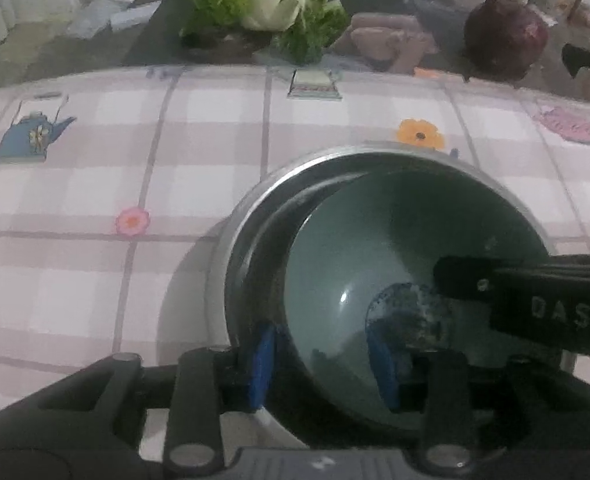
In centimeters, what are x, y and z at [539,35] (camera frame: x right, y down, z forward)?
(26.8, -22.6, 38.5)

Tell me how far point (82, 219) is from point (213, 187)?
85 millimetres

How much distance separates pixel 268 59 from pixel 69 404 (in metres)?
0.403

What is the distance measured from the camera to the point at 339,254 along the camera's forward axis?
0.598 feet

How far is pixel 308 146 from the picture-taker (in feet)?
0.925

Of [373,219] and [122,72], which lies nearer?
[373,219]

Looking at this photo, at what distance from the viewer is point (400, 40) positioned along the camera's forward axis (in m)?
0.458

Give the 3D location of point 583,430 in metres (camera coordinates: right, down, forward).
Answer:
(0.049, 0.033, 0.057)

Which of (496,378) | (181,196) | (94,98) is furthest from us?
(94,98)

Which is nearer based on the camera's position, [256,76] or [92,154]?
[92,154]

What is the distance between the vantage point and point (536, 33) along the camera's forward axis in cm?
38.5

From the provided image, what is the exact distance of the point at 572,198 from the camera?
277 mm

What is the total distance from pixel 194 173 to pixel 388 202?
134mm

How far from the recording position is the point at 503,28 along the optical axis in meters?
0.388

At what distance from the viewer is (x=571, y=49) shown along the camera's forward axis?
0.616 metres

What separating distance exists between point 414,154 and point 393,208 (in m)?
0.052

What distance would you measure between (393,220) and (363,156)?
0.047 metres

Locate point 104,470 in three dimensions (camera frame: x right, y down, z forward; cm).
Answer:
(-3.0, 3.5, 5.5)

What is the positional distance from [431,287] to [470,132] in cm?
17.2

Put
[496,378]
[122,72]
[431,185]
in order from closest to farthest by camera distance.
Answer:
1. [496,378]
2. [431,185]
3. [122,72]

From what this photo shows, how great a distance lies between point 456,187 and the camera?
17.8 cm

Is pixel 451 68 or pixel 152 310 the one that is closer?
pixel 152 310

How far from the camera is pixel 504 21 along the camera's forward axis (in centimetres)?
38.5
